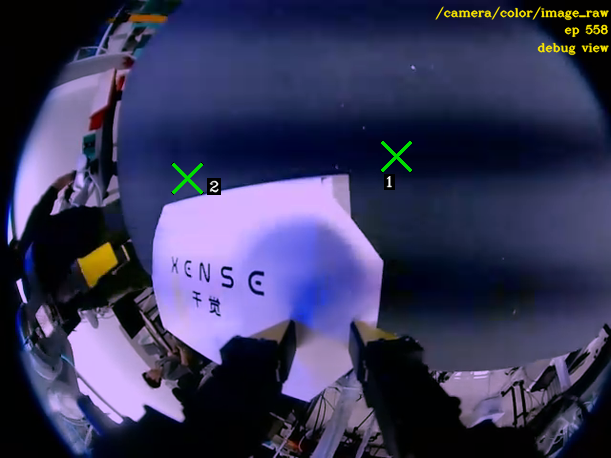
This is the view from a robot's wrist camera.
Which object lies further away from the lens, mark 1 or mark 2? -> Mark 2 is the more distant one.
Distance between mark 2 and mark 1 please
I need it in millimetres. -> Just about 234 mm.
